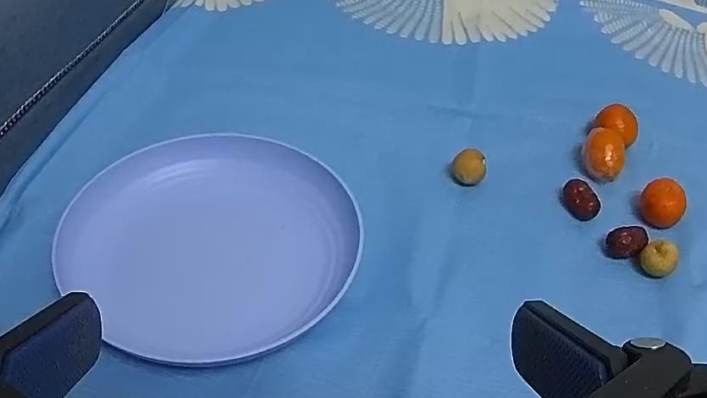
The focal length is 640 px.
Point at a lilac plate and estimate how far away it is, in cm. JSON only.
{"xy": [211, 249], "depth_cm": 41.4}
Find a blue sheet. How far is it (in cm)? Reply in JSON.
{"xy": [404, 378], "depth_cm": 33.6}
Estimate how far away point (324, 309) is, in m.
0.358
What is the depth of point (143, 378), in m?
0.338
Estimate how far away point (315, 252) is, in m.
0.408
